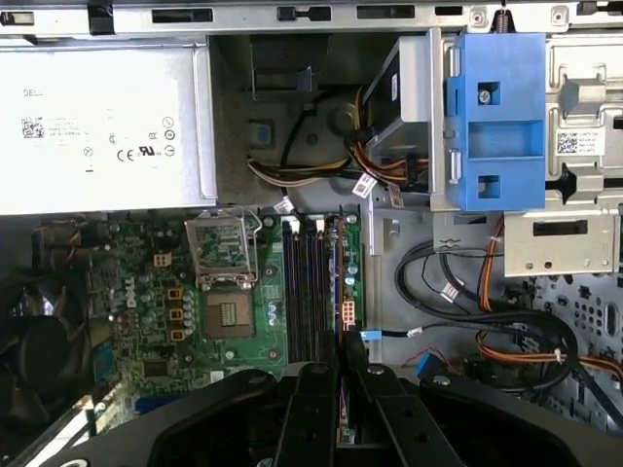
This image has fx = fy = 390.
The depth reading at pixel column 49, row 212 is 18.6 centimetres.
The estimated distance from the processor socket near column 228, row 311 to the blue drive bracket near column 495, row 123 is 25.3 centimetres.
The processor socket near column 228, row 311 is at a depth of 33.6 centimetres.
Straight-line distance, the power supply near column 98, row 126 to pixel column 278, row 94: 8.8 centimetres.
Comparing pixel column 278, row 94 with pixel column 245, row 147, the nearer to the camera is pixel column 278, row 94.
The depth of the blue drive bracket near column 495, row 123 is 18.0 centimetres.
